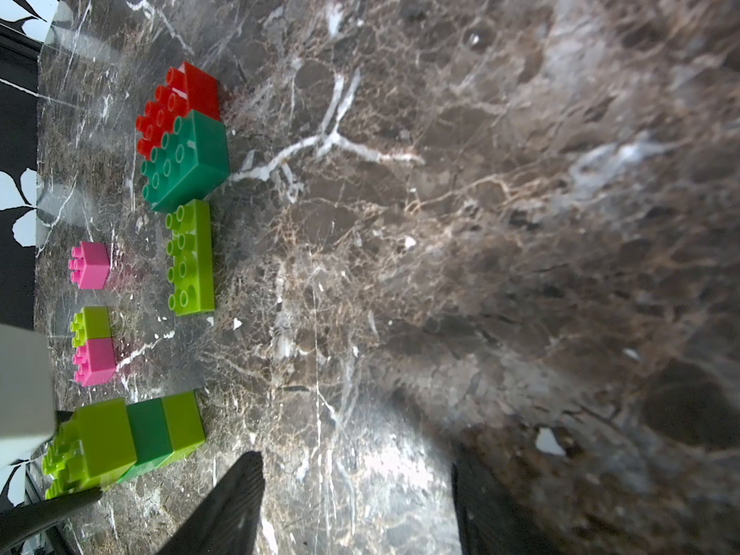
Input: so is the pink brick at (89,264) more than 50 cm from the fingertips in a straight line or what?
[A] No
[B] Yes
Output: [A] No
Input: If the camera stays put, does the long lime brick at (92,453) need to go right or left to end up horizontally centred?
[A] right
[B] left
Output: [A] right
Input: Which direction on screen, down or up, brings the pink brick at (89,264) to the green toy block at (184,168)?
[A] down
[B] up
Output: [B] up
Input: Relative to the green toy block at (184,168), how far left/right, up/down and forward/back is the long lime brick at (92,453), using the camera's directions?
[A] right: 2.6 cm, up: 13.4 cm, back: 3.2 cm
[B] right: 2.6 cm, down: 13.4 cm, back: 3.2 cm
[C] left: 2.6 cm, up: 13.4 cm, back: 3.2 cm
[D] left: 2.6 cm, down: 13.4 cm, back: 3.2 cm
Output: [D] left: 2.6 cm, down: 13.4 cm, back: 3.2 cm
